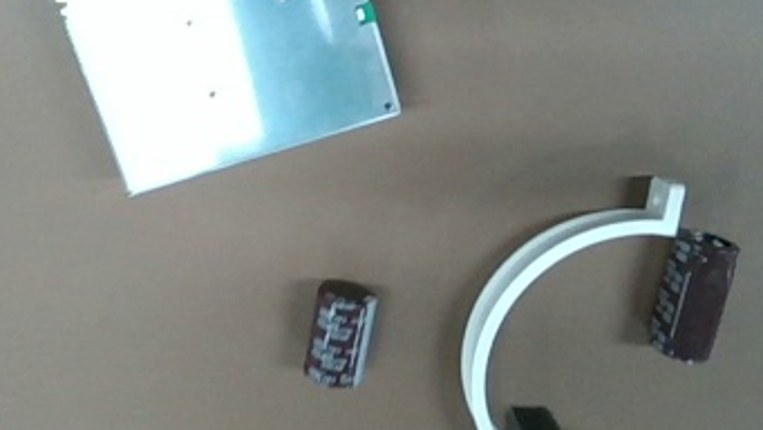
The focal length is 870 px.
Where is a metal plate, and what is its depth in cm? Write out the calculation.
Position in the image: (229, 50)
Opposite edges: (92, 90), (373, 7)
Apparent size = sqrt((373 - 92)^2 + (90 - 7)^2) = 293 px
Physical size: about 13.0 cm
Depth = focal length * physical size / apparent size = 870 * 13.0 / 293 = 38.6 cm
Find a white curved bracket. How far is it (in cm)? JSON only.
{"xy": [571, 238], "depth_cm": 42.3}
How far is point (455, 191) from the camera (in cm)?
44.1
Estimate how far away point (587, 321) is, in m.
0.457
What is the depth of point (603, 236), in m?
0.422
